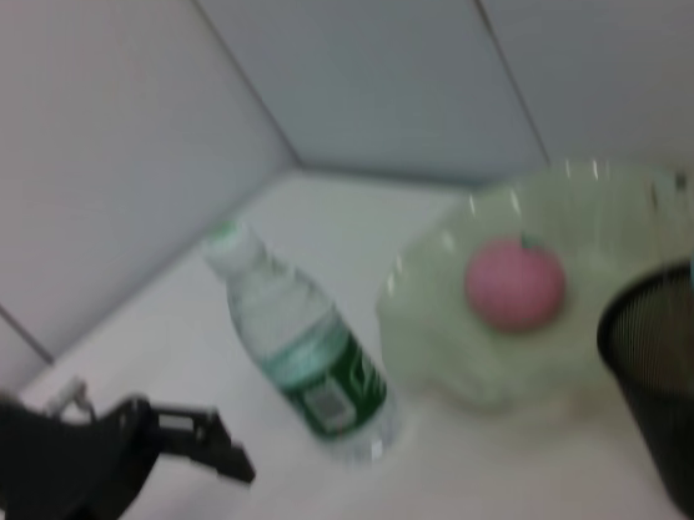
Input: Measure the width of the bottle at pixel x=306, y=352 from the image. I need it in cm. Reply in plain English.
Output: To grasp the bottle at pixel x=306, y=352, the gripper must open about 5.7 cm.
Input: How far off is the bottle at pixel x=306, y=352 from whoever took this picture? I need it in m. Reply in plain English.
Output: The camera sees the bottle at pixel x=306, y=352 at a depth of 0.436 m.
